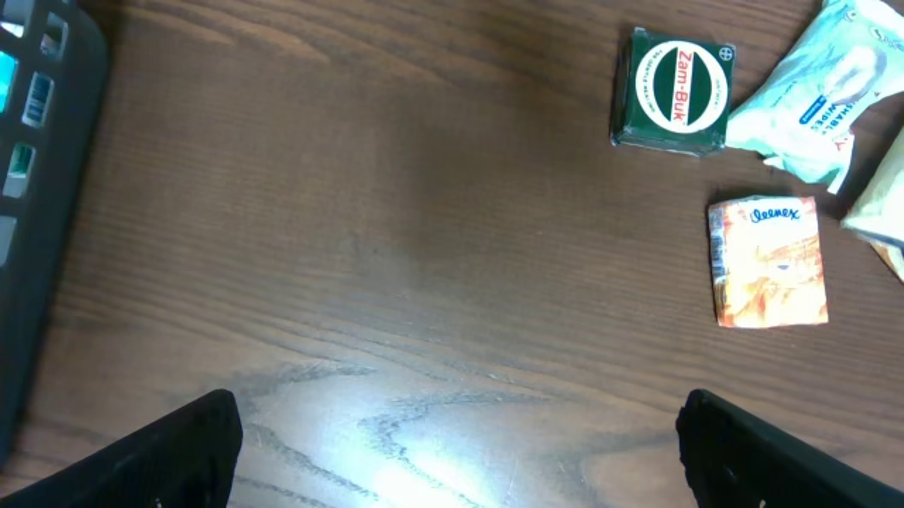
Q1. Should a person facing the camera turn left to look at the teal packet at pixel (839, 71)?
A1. Yes

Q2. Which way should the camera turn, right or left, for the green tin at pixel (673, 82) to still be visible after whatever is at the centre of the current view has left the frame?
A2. Right

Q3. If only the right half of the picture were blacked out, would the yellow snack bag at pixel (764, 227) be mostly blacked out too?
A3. Yes

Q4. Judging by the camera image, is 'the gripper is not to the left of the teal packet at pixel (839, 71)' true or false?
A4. False

